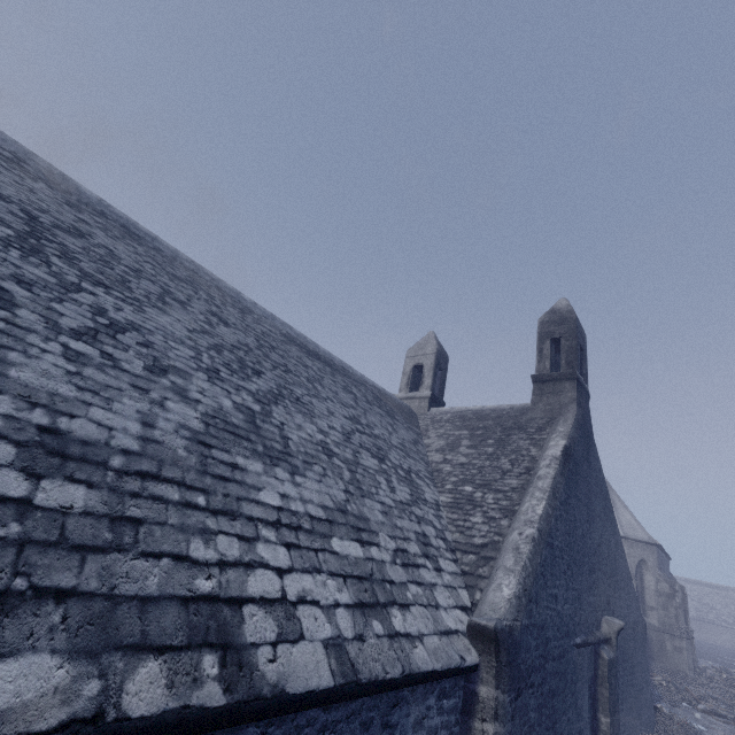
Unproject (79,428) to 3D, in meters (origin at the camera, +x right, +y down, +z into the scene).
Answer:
(-2.34, 0.50, 2.99)

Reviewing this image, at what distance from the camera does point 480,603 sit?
17.9 feet

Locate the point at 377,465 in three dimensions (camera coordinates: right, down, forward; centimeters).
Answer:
(19, 194, 726)

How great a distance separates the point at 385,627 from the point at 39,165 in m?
9.71

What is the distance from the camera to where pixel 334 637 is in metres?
3.21

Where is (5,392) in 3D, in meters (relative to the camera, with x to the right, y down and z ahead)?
(-2.73, 0.19, 2.77)

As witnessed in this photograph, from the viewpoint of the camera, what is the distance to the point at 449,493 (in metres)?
8.67

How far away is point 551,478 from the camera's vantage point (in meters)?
7.77

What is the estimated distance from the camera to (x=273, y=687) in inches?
98.1

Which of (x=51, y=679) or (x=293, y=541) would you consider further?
(x=293, y=541)

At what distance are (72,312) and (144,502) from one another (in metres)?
2.53

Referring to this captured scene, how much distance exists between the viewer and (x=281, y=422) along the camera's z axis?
5715 millimetres

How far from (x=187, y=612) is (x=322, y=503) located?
7.71 feet

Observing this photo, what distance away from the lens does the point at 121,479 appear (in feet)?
9.54

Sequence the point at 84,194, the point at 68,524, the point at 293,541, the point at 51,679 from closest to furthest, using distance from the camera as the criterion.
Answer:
the point at 51,679 → the point at 68,524 → the point at 293,541 → the point at 84,194

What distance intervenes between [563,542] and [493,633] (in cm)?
394

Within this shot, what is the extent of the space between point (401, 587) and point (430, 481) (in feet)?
15.1

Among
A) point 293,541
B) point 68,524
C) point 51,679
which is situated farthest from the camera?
point 293,541

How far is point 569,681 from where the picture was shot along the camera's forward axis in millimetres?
7004

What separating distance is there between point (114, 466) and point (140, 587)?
101 cm

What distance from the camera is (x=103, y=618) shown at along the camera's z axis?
212 centimetres

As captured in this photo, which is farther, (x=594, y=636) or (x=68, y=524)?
(x=594, y=636)

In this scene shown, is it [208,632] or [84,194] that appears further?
[84,194]
